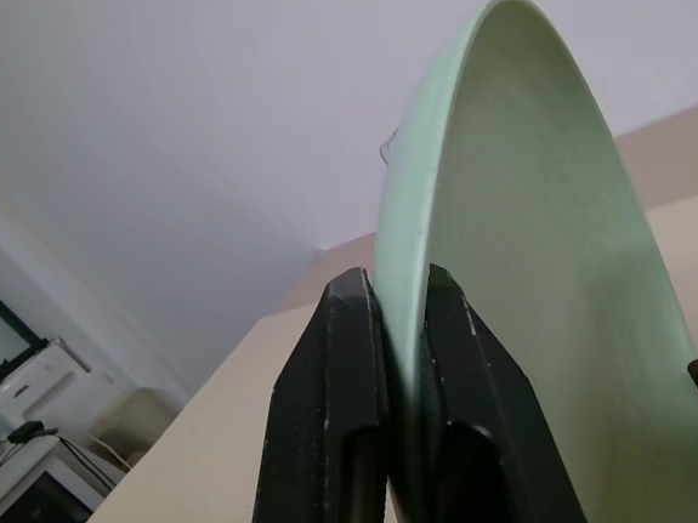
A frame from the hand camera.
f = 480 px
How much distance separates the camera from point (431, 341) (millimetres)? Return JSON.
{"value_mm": 66}
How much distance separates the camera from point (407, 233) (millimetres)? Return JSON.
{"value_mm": 72}
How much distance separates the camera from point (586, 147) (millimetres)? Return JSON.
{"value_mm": 185}
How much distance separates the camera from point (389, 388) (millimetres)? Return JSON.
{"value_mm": 69}
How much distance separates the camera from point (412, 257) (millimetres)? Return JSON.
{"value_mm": 70}
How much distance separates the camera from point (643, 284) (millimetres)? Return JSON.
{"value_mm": 207}
